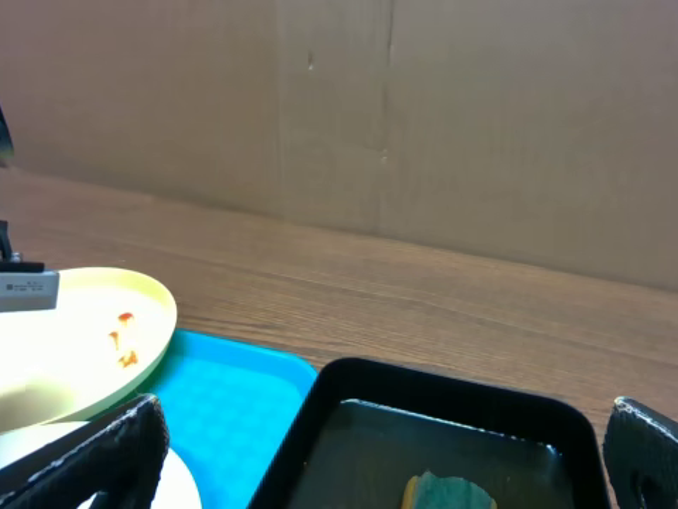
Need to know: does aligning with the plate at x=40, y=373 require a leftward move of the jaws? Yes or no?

Yes

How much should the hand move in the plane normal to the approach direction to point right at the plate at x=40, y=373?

Left: 265 mm, down: 159 mm

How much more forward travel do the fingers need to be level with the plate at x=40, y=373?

205 mm

